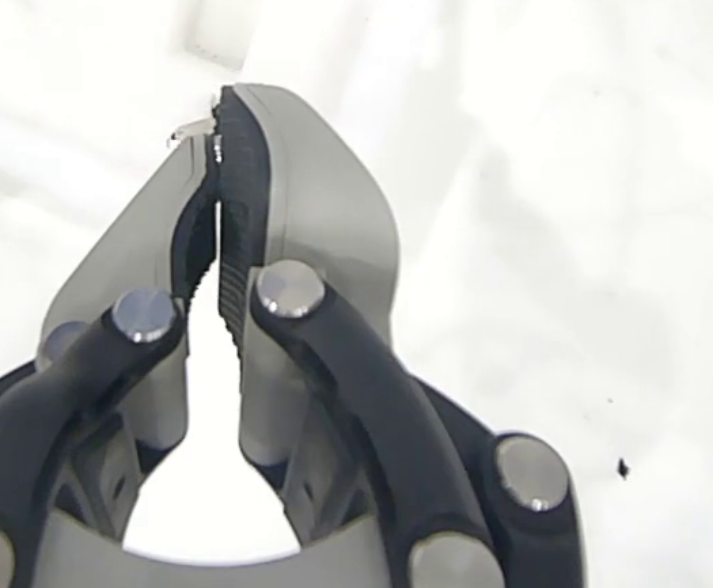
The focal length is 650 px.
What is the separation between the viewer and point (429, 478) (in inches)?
2.90

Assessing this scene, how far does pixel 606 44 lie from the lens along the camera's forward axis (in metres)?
0.203

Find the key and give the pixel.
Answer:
[196, 132]

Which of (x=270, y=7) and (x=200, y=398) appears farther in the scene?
(x=200, y=398)

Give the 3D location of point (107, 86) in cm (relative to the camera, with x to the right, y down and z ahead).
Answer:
(-7.8, -6.3, 18.6)

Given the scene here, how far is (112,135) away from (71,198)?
1.01 inches

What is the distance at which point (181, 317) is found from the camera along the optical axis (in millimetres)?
87

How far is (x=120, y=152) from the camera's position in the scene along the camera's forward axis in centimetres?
19.3

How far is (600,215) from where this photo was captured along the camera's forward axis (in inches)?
9.04

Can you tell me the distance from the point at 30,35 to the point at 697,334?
24.7cm

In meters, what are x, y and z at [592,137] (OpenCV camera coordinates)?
(0.076, -0.050, 0.217)

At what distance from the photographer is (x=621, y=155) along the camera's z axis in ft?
0.720

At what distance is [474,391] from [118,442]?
197 mm

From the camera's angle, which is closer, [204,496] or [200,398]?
[200,398]

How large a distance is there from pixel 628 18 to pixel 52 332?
0.192 meters

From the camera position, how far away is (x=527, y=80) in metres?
0.209

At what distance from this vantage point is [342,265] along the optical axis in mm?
99

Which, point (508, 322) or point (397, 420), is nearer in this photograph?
point (397, 420)
